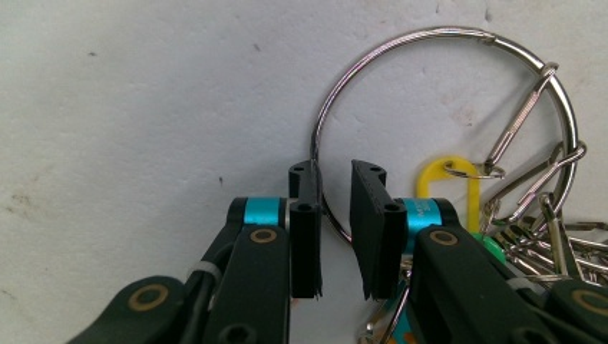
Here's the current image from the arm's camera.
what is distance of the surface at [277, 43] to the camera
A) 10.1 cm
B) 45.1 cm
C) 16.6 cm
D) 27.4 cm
A
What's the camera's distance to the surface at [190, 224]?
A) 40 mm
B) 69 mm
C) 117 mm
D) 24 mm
C
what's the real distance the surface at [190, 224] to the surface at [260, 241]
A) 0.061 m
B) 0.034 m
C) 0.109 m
A
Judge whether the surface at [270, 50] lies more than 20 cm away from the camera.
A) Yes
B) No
B
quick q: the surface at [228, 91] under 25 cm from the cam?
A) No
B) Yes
B
